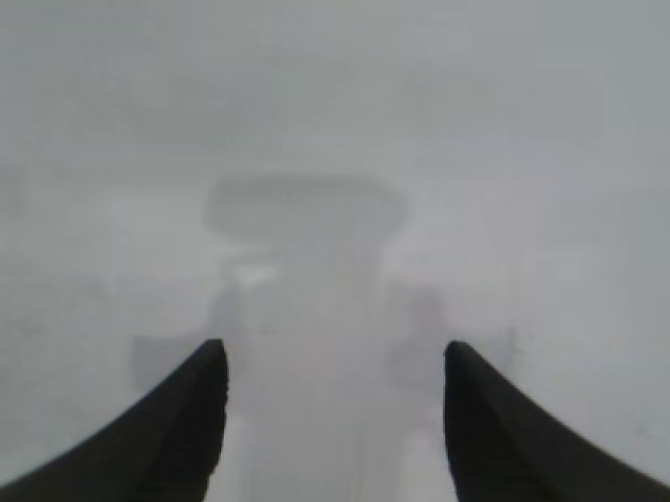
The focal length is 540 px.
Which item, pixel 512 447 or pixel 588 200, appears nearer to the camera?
pixel 512 447

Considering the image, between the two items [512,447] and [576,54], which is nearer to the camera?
[512,447]

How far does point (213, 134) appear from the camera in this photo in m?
0.266

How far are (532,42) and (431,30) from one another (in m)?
0.052

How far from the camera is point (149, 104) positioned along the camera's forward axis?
0.265 metres

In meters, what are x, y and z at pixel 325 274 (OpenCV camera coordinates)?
(-0.007, 0.017, 0.265)

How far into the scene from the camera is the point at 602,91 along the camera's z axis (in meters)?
0.276

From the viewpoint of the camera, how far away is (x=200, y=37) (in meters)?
0.268

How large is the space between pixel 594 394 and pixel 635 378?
0.023 metres

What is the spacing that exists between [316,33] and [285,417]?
0.625 ft

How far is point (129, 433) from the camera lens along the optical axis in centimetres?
8.1

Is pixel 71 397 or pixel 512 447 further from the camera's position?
pixel 71 397

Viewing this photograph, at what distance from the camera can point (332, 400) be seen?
262 millimetres

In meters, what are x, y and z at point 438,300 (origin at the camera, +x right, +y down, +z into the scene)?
(0.050, 0.030, 0.266)

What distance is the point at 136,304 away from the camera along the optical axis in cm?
26.0

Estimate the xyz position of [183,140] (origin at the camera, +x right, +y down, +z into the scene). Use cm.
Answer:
(-7.6, -4.9, 26.5)

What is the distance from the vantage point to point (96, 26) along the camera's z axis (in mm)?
266

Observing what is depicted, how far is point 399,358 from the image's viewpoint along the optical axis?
0.264 meters

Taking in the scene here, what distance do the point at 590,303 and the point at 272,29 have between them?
210 millimetres

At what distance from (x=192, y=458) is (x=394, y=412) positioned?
182 mm

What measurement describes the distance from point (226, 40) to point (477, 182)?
144mm
